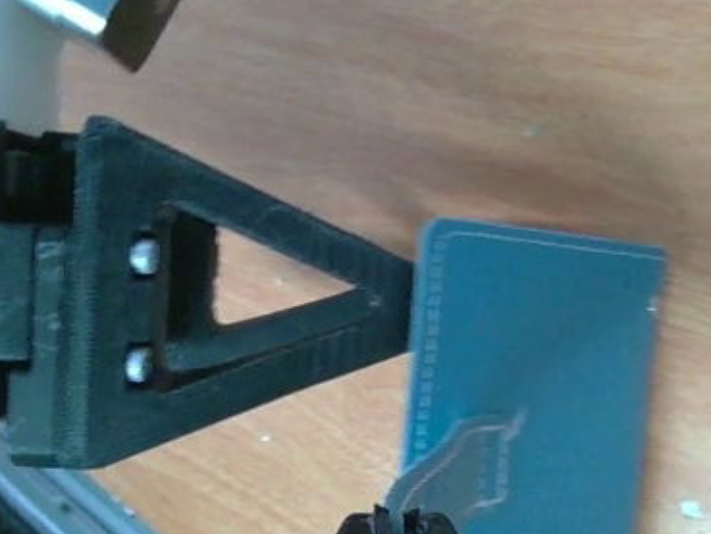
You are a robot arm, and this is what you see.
The vector from the surface at column 189, row 448 to the surface at column 488, row 496 has a length of 19.4 cm.
From where the picture was taken, the surface at column 222, row 351 is about 16.4 cm away.
In camera coordinates, the surface at column 488, row 496 has a depth of 15.9 cm.
The real-world distance between the surface at column 214, row 401 and the surface at column 222, row 351 is approximately 1.5 cm.
The camera is separated from the surface at column 214, row 401 by 15.2 cm.
The surface at column 540, row 78 is at a depth of 23.3 cm.
Comparing the surface at column 465, row 27 and the surface at column 197, row 270, the smaller distance from the camera belongs to the surface at column 197, row 270.
As the crow flies, the surface at column 197, row 270 to the surface at column 465, row 27 is 13.2 cm.
